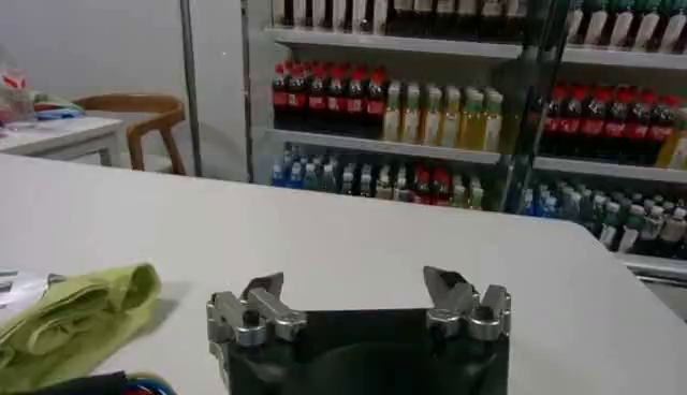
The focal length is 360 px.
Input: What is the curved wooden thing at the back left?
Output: A wooden chair
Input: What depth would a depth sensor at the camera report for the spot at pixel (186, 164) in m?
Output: 2.14
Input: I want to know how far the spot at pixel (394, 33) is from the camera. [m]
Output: 1.22
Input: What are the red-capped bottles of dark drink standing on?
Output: They are standing on white shelves.
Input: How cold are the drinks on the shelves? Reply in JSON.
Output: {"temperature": null, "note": "can't tell from the photo"}
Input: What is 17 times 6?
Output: 17 times 6 is 102.
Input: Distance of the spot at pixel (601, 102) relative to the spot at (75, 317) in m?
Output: 1.47
